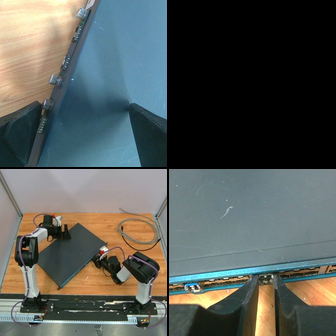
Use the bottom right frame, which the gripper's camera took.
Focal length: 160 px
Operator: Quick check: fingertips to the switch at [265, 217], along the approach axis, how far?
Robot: 5.5 cm
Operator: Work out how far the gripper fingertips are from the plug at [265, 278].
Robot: 0.6 cm
